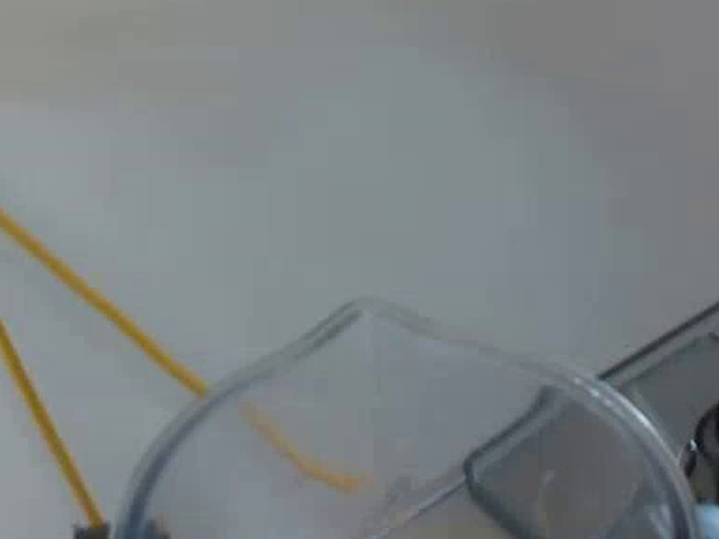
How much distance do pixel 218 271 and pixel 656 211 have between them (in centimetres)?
47.2

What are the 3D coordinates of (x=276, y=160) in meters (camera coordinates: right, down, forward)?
(-0.073, -0.096, 1.018)

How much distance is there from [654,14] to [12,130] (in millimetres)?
613

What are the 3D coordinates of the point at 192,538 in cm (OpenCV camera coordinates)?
(-1.6, 2.6, 11.0)

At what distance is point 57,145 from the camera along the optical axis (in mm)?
945

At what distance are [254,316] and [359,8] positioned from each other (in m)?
0.29

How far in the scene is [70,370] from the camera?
3.215 ft

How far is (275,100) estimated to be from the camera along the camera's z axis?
3.289 ft

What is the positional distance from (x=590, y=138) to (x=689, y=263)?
20.0cm

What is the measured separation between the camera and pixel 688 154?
1189mm

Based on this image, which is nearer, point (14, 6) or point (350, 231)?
point (14, 6)

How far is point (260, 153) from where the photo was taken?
1.01 meters

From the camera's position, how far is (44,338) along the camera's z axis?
967 millimetres

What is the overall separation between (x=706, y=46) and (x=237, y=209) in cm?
50.9

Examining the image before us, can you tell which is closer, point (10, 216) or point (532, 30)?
point (10, 216)

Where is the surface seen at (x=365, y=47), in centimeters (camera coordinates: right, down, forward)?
(0.5, -19.5, 102.1)

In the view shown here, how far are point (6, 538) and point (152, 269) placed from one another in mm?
265

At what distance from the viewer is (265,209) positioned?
1.02 meters

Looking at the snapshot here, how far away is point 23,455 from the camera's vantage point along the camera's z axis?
977 mm

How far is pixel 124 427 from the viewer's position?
3.294 ft
